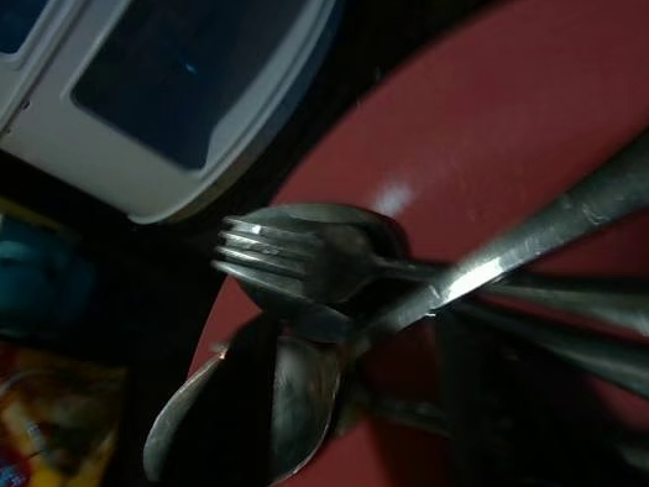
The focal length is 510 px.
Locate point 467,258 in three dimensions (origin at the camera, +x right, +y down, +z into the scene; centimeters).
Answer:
(3.1, 0.3, 10.9)

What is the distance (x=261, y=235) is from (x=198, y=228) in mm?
172

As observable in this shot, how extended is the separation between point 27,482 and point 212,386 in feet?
0.694

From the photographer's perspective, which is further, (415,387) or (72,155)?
(72,155)

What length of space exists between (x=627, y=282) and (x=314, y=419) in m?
0.077

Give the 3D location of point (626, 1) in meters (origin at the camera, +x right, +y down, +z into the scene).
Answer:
(0.066, -0.053, 0.110)

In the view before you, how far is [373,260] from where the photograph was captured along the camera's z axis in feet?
0.451

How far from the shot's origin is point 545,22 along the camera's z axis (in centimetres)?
12.3

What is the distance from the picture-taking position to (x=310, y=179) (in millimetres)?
177

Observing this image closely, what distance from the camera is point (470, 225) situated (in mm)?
137

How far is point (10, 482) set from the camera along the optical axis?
0.226 meters

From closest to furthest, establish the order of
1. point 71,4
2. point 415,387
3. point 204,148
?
point 415,387 → point 71,4 → point 204,148

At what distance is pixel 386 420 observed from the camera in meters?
0.121

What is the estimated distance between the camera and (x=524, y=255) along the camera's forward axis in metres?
0.098

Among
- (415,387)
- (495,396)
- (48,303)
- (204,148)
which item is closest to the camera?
(495,396)

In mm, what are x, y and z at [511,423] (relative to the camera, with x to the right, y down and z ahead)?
(29, 28, 76)

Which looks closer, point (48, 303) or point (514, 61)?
point (514, 61)

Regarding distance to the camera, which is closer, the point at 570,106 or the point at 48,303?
the point at 570,106

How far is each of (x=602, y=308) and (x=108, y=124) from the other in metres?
0.253

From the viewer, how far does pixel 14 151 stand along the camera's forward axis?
10.36 inches

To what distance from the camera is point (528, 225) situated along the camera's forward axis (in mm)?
100

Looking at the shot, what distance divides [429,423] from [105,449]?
0.201 m

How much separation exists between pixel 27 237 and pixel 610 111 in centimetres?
39.3
